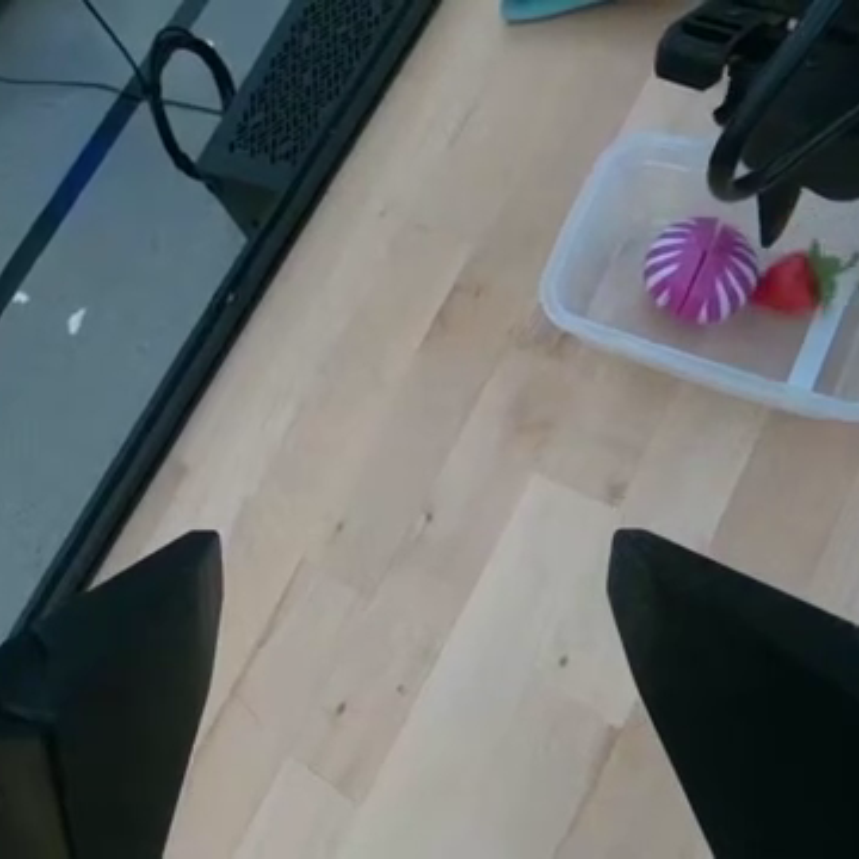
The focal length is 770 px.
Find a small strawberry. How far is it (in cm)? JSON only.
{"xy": [800, 282], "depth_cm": 38.5}
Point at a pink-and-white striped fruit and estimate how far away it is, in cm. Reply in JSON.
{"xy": [697, 263], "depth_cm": 38.6}
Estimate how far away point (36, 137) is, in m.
1.92
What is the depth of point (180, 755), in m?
0.09
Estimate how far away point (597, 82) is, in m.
0.49
